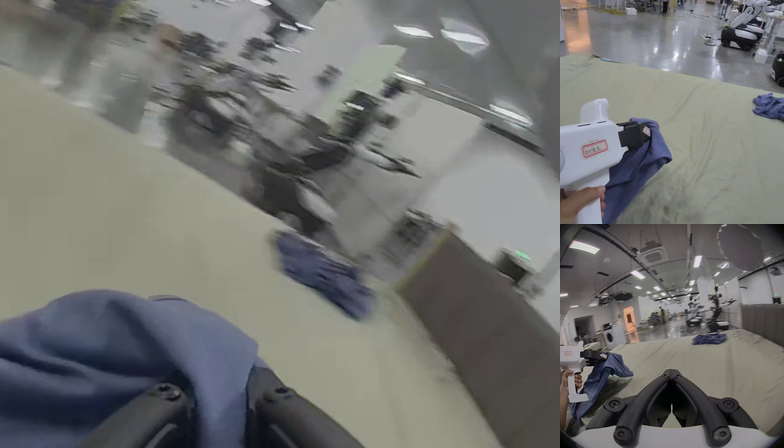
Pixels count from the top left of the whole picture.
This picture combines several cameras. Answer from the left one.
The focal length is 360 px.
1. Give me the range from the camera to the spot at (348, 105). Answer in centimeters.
about 283 cm
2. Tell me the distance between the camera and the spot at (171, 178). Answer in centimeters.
about 77 cm
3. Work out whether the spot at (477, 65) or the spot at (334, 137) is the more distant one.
the spot at (477, 65)
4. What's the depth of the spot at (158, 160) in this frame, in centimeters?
about 81 cm
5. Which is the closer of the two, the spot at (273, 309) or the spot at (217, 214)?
the spot at (273, 309)
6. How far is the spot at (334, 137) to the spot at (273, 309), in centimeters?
about 247 cm
